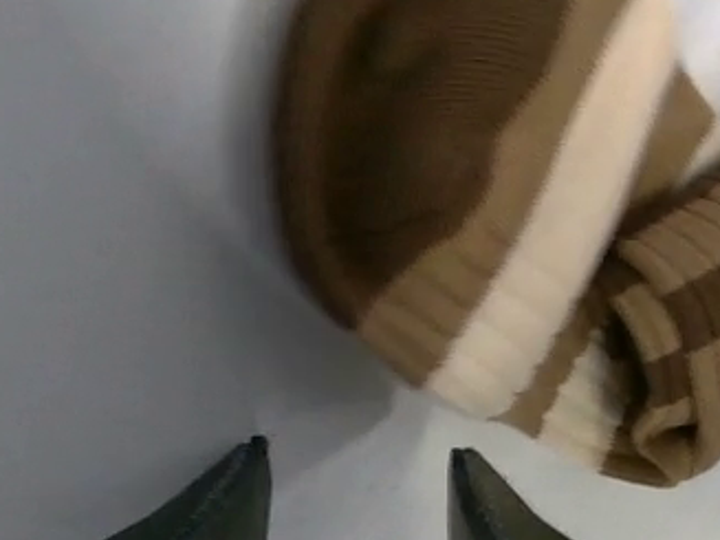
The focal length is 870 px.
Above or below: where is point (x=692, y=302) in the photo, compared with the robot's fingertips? above
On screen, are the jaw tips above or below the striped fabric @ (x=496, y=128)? below
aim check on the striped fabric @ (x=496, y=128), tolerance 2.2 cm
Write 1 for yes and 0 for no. 0
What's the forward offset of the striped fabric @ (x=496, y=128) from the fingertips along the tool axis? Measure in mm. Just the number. 30
